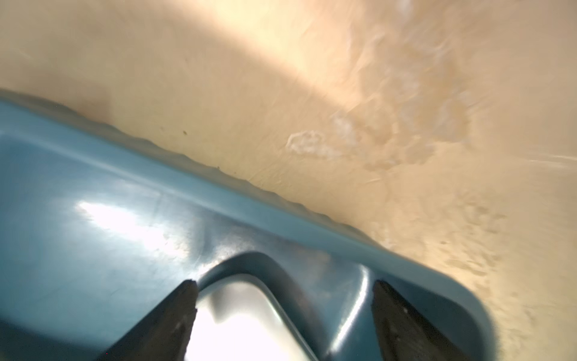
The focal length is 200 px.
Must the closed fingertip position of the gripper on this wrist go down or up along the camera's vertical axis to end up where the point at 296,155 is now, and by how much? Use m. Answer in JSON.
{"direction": "up", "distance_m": 0.063}

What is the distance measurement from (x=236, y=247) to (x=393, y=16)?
0.488 feet

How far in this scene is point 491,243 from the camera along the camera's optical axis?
6.03 inches

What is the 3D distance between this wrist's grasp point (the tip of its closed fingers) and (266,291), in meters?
0.033

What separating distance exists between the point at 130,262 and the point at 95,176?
0.046 meters

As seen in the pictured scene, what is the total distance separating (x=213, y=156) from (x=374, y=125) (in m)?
0.093

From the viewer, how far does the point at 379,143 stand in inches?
4.81

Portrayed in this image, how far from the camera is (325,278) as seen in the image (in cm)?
13.4

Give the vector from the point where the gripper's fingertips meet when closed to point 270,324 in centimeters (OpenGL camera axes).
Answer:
(-0.9, -3.3, -2.9)

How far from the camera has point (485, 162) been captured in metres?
0.138

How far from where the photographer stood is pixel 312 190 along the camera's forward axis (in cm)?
12.1

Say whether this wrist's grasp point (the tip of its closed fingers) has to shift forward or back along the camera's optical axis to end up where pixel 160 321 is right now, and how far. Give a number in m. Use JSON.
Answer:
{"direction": "back", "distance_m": 0.025}

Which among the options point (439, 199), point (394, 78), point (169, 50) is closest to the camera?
point (169, 50)

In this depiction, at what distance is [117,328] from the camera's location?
0.381ft

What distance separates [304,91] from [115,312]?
0.155m

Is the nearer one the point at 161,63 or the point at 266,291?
the point at 161,63

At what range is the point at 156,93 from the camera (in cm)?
9.9

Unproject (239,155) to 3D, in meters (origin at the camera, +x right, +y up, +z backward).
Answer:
(-0.025, 0.012, -0.110)

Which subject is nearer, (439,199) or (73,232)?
(73,232)

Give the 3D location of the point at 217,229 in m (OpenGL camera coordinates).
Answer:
(-0.038, -0.027, -0.115)

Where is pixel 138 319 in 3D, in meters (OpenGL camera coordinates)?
(-0.085, -0.076, -0.117)

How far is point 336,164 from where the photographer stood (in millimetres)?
120

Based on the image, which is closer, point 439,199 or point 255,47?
point 255,47

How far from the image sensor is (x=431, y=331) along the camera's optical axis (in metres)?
0.065

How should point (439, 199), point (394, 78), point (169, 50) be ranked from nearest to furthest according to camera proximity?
point (169, 50) < point (394, 78) < point (439, 199)

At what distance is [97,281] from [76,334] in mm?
33

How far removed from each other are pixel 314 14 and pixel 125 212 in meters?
0.136
